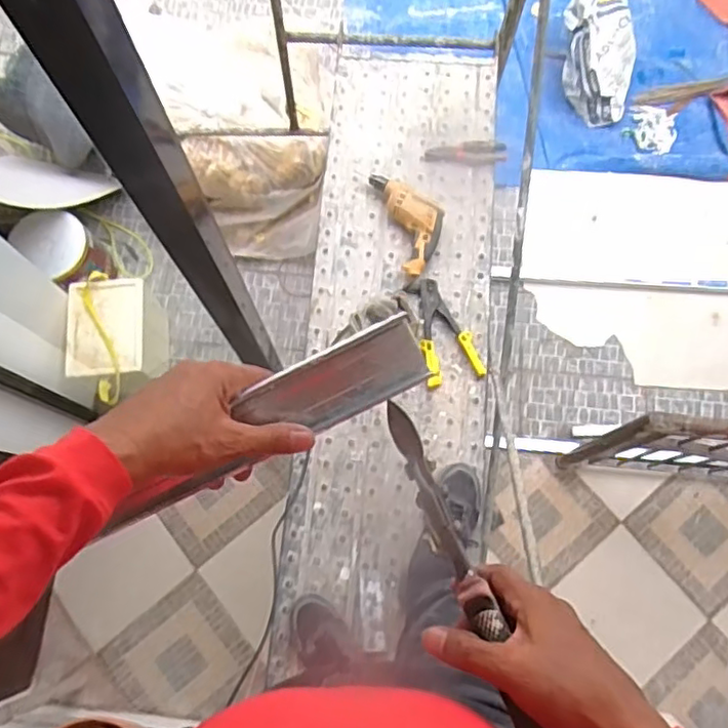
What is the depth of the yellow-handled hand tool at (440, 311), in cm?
144.8
